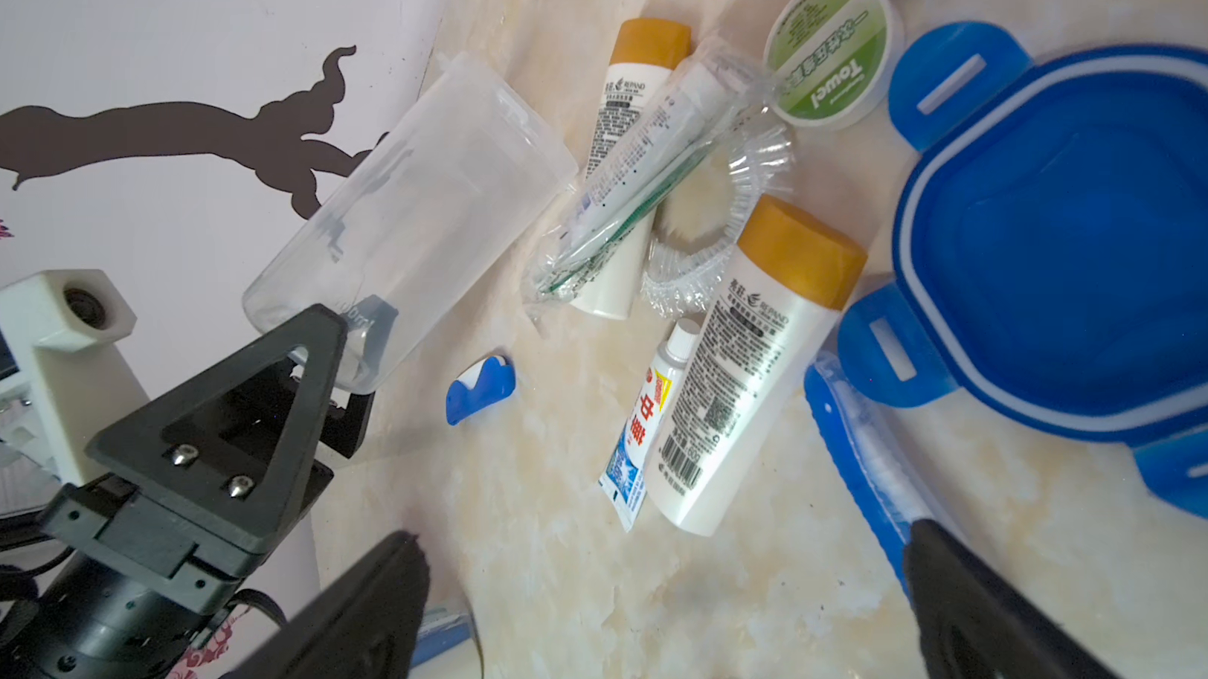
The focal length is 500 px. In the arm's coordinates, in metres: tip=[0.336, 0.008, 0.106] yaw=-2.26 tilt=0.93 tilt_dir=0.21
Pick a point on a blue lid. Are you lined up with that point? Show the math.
Blue lid: pixel (1127, 242)
Spot straight below the gripper: (872, 460)
Offset right in the image ≈ 0.060 m
Offset up in the image ≈ 0.059 m
Image right, in the arm's axes = (cos(yaw), sin(yaw)) = (cos(-2.26), sin(-2.26)) = (-0.636, -0.772)
Image up, in the arm's axes = (-sin(yaw), cos(yaw)) = (0.772, -0.636)
Move = offset right × image right + offset up × image up = 0.060 × (-0.636, -0.772) + 0.059 × (0.772, -0.636) = (0.007, -0.084) m
Goal = tip + move = (0.336, 0.008) + (0.007, -0.084) = (0.343, -0.076) m
Distance to move = √(0.007² + (-0.084)²) = 0.084 m
Lined up (within 0.02 m)? 0.084 ≥ 0.02, so no
